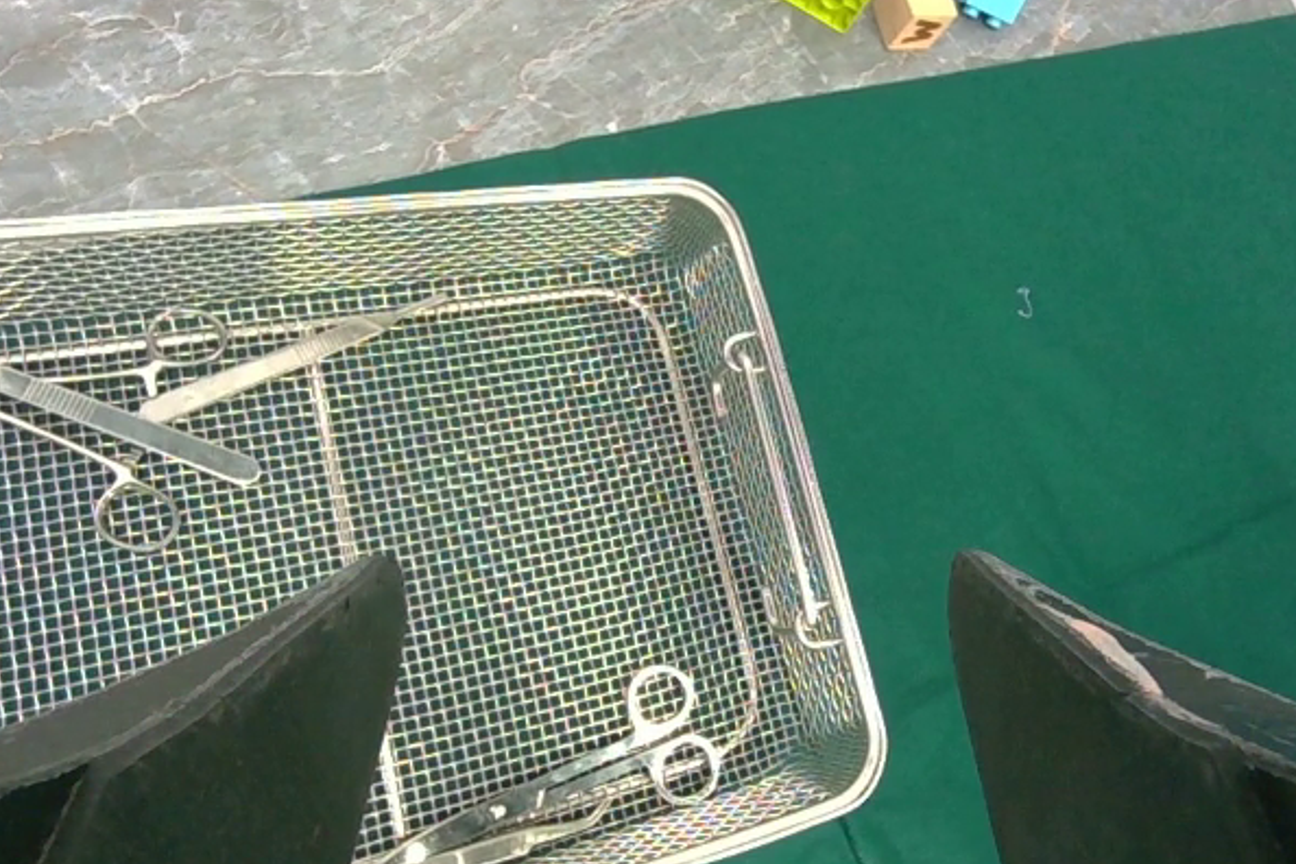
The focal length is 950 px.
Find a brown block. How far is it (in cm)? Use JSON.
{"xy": [917, 9], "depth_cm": 50.4}
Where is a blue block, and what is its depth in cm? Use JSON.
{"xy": [987, 3], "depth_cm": 54.2}
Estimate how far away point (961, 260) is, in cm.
50.4
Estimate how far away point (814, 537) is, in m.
0.359
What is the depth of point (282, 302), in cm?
37.8
